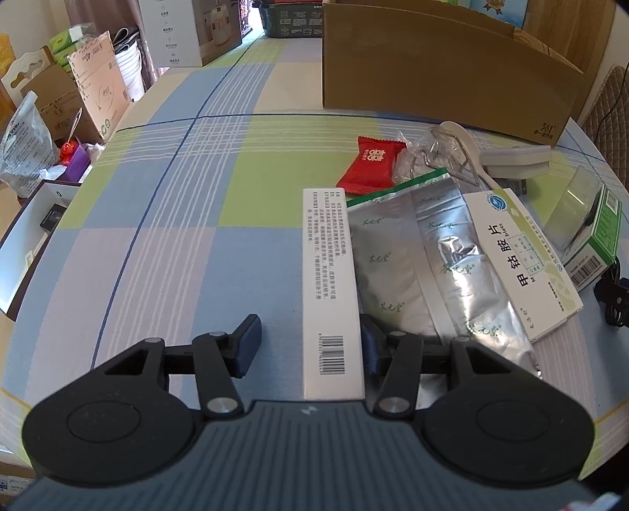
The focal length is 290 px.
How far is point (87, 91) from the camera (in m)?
0.714
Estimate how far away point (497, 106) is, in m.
0.265
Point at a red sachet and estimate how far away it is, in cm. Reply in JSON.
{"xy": [372, 165], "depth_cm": 22.4}
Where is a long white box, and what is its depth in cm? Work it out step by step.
Location: (329, 275)
Endpoints: (302, 294), (357, 293)
Apparent span = sqrt((357 - 302)**2 + (294 - 293)**2) = 55 px
Actual span ~ 2.6 cm
Depth = focal length * actual span / apparent span = 290 * 2.6 / 55 = 13.7 cm
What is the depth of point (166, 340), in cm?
16.2
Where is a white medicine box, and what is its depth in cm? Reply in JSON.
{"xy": [523, 260], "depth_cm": 16.3}
